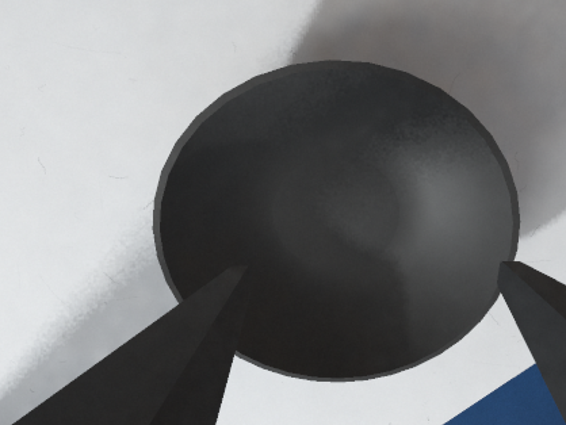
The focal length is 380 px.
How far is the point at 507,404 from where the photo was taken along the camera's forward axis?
1281 mm

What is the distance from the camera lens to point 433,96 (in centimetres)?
13.3

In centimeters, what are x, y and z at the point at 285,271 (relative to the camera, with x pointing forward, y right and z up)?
(21.5, 0.3, -3.3)

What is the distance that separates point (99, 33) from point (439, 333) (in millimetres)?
211

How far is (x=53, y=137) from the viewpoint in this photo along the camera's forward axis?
0.20 metres

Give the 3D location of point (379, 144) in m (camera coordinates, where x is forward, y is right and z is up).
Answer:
(0.177, 0.047, 0.033)

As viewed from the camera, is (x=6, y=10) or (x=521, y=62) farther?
(x=6, y=10)

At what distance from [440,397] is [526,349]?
0.07m

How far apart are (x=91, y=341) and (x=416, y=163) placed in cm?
22.9

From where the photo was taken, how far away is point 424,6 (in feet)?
0.51

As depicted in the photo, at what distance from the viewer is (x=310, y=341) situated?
0.21 m

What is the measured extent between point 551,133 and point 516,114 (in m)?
0.02

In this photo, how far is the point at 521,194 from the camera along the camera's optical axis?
0.599 ft

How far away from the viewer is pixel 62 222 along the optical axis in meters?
0.23

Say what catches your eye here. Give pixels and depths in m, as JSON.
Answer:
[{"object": "bowl", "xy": [340, 217], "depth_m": 0.198}]

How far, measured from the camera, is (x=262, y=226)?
0.21 metres
